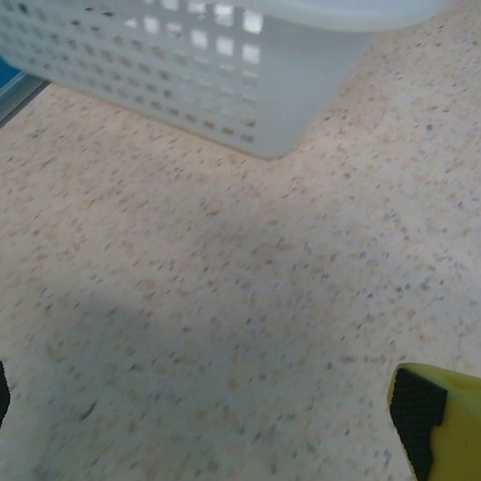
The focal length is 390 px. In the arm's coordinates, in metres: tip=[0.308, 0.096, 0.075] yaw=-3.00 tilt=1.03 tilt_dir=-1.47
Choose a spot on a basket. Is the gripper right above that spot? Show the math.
Basket: at (199, 90)
Spot straight below the gripper: (186, 420)
Gap right in the picture: about 0.003 m
Gap up in the picture: about 0.131 m
Picture right, in the arm's axes = (cos(yaw), sin(yaw)) = (cos(-3.00), sin(-3.00)) = (-0.990, -0.141)
Picture up, in the arm's axes = (-sin(yaw), cos(yaw)) = (0.141, -0.990)
Move = gap right * picture right + gap up * picture up = 0.003 * (-0.990, -0.141) + 0.131 * (0.141, -0.990) = (0.016, -0.130) m
Target = tip + move = (0.308, 0.096) + (0.016, -0.130) = (0.324, -0.034) m
Length of the move = sqrt(0.016^2 + (-0.130)^2) = 0.131 m
Lined up (within 0.02 m)? 0.131 >= 0.02, so no
